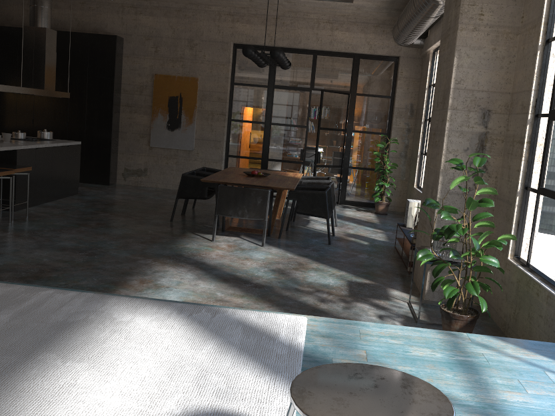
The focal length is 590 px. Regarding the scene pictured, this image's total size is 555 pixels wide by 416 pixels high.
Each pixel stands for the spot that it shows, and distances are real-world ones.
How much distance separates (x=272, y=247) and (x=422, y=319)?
2.82m

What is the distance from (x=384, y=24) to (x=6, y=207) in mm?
7743

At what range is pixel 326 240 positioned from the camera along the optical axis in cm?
848

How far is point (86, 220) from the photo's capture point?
840 centimetres

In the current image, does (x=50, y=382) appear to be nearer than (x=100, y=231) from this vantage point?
Yes

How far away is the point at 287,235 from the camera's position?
8567 millimetres

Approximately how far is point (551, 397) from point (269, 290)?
3251 millimetres

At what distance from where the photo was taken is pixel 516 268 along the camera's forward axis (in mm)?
4970

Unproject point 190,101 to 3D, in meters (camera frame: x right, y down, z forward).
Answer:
(-1.80, -2.20, 12.16)

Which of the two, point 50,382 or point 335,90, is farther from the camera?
point 335,90

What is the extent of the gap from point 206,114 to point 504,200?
25.7 feet

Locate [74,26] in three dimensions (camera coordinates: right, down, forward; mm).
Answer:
(-4187, -3736, 12184)

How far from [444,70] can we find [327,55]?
20.7 ft

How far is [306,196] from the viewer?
8.17 meters

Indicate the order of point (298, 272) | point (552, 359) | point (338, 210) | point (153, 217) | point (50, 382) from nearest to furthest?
point (50, 382)
point (552, 359)
point (298, 272)
point (153, 217)
point (338, 210)

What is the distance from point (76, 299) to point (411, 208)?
537 cm

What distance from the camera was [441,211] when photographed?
475 cm

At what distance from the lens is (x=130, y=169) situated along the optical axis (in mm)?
12508

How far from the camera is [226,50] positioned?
39.3 feet

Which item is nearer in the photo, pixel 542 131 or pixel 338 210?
pixel 542 131

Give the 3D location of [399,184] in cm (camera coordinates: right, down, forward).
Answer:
(249, -48, 1205)

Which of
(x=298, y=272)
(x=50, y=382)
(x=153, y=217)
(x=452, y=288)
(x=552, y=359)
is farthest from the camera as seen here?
(x=153, y=217)

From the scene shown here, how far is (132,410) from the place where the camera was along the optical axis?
238 centimetres
